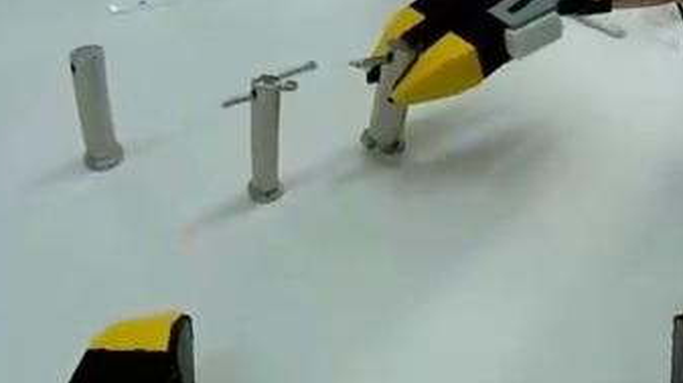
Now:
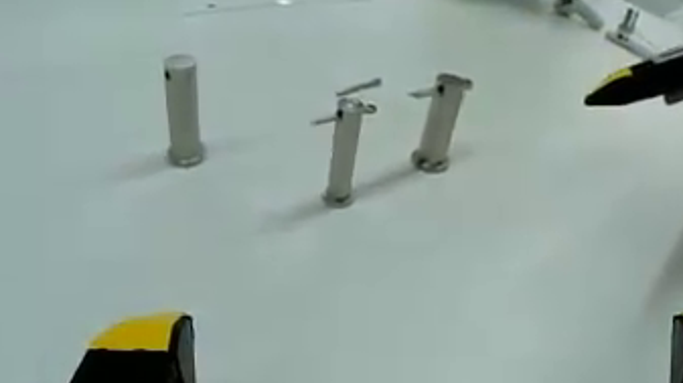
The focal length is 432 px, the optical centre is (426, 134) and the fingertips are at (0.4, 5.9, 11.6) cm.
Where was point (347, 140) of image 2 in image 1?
[266, 123]
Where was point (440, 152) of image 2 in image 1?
[392, 134]
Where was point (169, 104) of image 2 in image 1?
[78, 100]
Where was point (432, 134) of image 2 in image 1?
[381, 114]
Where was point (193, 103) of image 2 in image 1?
[104, 98]
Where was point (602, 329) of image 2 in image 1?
[586, 313]
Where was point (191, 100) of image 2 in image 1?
[101, 94]
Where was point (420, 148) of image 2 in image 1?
[370, 130]
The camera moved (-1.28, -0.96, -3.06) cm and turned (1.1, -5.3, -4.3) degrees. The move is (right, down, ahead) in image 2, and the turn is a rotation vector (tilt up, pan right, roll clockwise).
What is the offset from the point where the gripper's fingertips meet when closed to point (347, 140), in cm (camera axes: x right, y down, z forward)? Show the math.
Match in image 1: (266, 123)
Lens distortion: too large to triangulate
Estimated depth ≈ 22.3 cm
Right of the camera = (x - centre x) * depth / focal length = (347 - 426) * 22.3 / 432 = -4.1 cm
Down from the camera = (y - centre y) * depth / focal length = (140 - 134) * 22.3 / 432 = 0.3 cm
Offset = (right, down, depth) - fingertips = (-4.1, 0.3, 22.3) - (0.4, 5.9, 11.6) = (-4.5, -5.6, 10.7) cm
Between the fingers? no
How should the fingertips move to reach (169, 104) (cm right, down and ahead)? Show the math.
Match in image 1: (78, 100)
Lens distortion: too large to triangulate
Estimated depth ≈ 21.4 cm
Right of the camera ≈ -14.7 cm
Down from the camera ≈ -1.7 cm
Offset = (right, down, depth) - fingertips = (-14.7, -1.7, 21.4) - (0.4, 5.9, 11.6) = (-15.1, -7.6, 9.8) cm
Between the fingers? no
